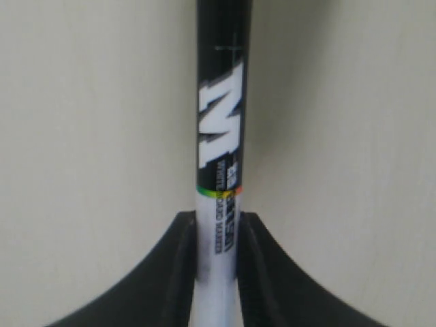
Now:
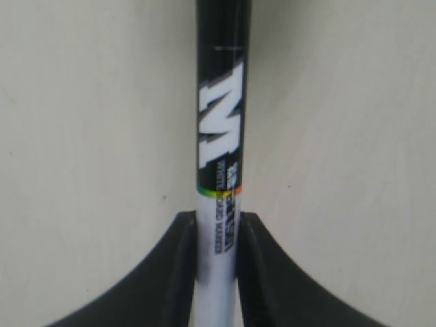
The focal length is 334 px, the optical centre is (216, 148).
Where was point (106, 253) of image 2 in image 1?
out of view
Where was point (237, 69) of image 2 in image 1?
moved
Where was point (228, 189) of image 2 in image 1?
moved
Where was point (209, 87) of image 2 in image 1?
moved
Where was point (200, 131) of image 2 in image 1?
moved
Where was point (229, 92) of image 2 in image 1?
moved
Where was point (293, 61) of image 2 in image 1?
out of view
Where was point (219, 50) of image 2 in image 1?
moved
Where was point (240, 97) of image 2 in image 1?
moved
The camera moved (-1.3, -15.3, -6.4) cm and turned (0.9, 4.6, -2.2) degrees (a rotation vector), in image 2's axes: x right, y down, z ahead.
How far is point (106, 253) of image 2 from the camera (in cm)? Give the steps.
Same point in image 1: out of view, so can't triangulate
Estimated depth ≈ 17.8 cm
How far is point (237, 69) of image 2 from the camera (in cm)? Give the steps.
Same point in image 1: it moved, so can't triangulate
Estimated depth ≈ 8.4 cm
